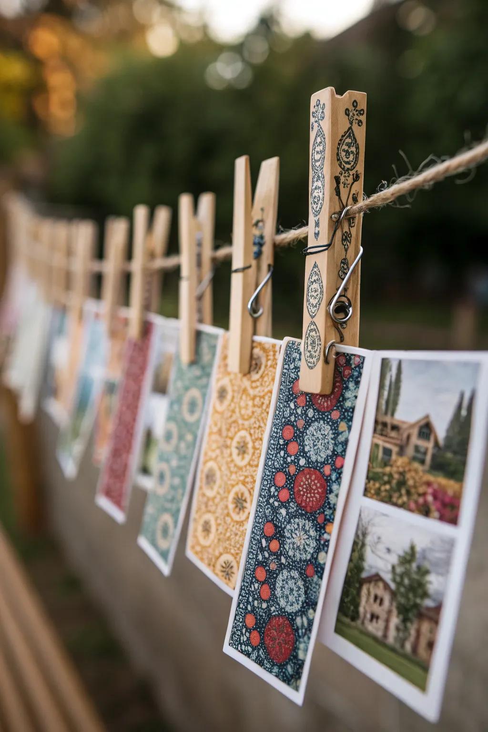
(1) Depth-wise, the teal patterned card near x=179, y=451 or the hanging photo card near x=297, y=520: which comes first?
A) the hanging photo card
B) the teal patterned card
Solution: A
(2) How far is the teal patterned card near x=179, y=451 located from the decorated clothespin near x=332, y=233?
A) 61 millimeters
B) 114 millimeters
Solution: B
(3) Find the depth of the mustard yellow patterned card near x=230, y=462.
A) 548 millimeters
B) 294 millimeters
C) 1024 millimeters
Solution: B
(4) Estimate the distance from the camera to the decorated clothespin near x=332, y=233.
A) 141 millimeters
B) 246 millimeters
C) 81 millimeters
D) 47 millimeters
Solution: B
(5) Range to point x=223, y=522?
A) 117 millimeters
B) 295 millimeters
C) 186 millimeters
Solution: B
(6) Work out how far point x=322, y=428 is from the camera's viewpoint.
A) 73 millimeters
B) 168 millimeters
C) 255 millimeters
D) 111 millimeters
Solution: C
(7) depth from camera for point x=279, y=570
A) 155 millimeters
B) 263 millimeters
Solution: B
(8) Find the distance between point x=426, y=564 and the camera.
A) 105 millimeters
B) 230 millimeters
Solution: B
